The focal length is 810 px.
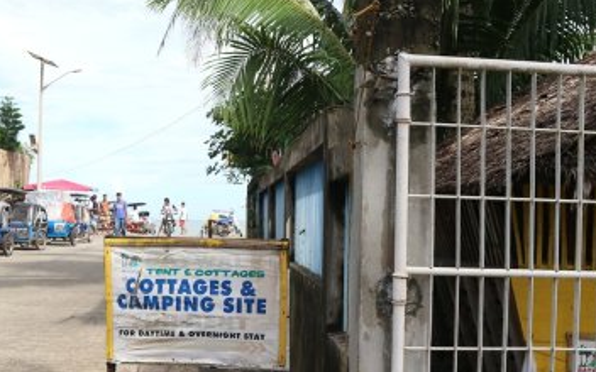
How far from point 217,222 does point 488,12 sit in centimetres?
2172

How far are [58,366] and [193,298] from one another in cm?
372

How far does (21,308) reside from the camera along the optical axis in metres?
11.8

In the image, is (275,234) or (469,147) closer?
(469,147)

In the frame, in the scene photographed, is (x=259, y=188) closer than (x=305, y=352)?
No

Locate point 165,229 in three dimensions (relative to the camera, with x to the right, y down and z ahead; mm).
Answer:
(-5360, 1741, 32304)

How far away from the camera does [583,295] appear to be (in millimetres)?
4793

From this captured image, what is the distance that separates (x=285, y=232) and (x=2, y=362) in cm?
326

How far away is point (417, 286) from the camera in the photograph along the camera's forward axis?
11.9 feet

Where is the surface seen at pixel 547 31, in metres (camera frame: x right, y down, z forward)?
(2.76, -1.71, 9.32)

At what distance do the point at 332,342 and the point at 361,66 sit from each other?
166cm

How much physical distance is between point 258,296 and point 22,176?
32.7 metres

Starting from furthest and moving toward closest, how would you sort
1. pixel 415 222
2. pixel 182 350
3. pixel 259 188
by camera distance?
pixel 259 188 → pixel 182 350 → pixel 415 222

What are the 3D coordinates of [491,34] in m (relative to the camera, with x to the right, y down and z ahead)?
(2.24, -1.75, 9.69)

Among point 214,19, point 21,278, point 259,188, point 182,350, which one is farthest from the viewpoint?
point 21,278

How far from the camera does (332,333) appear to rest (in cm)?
484

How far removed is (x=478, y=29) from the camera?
9703mm

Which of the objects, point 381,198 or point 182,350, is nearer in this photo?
point 381,198

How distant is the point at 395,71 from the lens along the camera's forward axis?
3698mm

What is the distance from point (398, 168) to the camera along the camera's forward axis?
11.8 feet

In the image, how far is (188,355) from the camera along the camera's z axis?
5.09 m

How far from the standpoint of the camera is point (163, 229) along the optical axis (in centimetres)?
3282

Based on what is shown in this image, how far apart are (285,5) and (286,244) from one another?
4602mm
